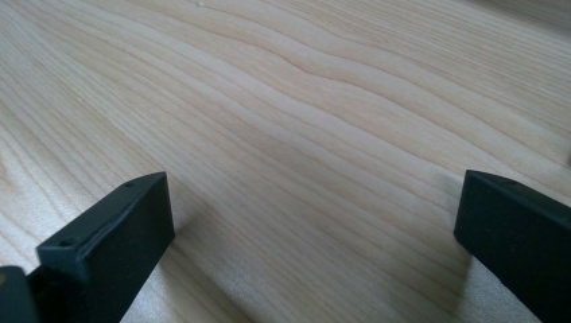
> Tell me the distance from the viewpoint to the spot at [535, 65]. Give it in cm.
Depth: 14.3 cm.
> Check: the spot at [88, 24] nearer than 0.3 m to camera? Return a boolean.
true
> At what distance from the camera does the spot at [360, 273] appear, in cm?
Around 9.9 cm.
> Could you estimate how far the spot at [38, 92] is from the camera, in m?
I'd say 0.136 m.
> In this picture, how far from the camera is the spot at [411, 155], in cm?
About 12.0 cm.
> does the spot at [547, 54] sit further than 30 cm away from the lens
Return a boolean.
false
